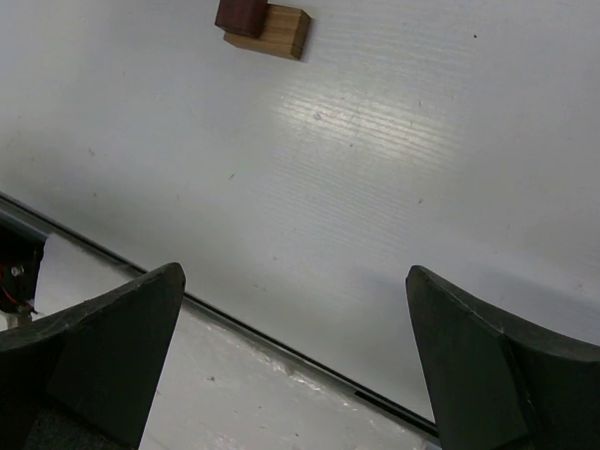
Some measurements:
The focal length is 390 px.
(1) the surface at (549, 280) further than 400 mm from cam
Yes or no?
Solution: No.
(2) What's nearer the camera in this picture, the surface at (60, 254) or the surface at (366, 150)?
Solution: surface at (366, 150)
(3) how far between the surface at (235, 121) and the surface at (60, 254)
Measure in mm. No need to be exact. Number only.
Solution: 244
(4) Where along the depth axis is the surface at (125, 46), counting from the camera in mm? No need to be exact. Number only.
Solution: 350
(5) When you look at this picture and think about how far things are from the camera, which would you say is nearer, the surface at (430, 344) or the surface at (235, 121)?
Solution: surface at (430, 344)
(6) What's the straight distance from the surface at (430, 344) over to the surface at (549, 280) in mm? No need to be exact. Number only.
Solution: 147
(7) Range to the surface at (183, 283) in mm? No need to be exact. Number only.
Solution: 155
